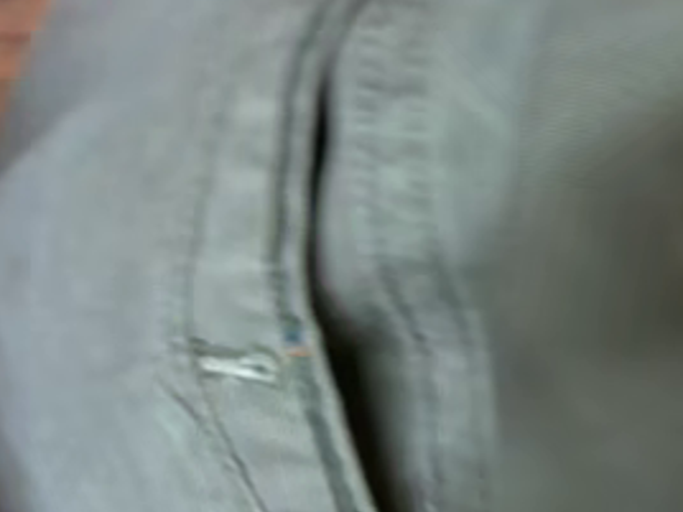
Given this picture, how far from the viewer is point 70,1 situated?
0.201 meters

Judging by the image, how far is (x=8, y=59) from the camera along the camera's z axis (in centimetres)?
27.8

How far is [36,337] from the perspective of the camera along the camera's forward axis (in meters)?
0.183

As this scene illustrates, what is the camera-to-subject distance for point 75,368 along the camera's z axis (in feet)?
0.581
